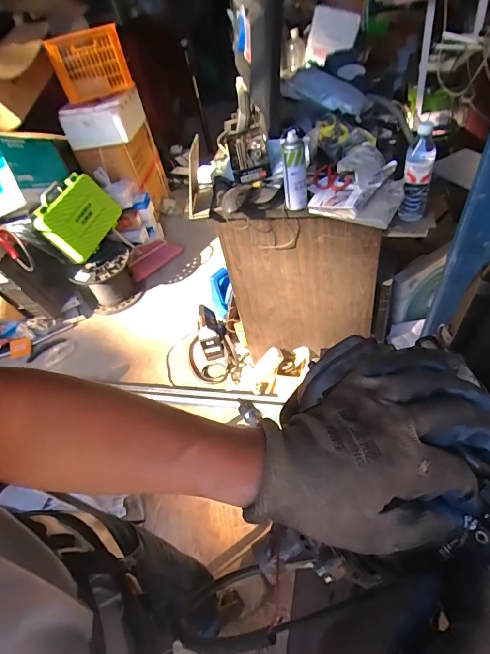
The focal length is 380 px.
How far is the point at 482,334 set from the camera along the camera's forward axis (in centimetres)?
43.2

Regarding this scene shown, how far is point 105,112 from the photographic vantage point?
174.2 cm

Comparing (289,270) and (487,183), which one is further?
(289,270)

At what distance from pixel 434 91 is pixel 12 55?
181.4 centimetres

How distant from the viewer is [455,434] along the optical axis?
21.4 cm

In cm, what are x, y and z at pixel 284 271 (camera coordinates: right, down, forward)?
(11.7, -16.3, 109.9)

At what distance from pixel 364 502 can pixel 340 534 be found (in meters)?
0.03

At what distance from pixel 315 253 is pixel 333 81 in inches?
19.21

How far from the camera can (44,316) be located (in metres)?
1.89

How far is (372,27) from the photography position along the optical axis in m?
2.17

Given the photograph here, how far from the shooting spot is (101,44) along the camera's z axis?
1.57 metres

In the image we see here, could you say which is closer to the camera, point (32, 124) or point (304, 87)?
point (304, 87)

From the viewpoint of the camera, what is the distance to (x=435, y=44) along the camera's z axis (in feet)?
5.52

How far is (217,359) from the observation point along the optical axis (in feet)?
5.19

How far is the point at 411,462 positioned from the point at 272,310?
1.05 metres

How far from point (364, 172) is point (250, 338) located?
0.72m

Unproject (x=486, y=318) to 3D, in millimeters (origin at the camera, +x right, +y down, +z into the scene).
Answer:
(275, -9, 420)

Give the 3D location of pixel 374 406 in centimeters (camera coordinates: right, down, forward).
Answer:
(7.9, 4.8, 22.6)

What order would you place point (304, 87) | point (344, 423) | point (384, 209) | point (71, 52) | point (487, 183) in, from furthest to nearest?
point (71, 52) > point (304, 87) > point (384, 209) > point (487, 183) > point (344, 423)

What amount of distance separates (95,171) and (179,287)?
0.76m

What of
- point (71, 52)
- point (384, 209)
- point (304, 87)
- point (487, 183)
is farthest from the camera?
point (71, 52)

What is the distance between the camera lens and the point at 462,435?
0.701 feet

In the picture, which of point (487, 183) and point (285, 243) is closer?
point (487, 183)
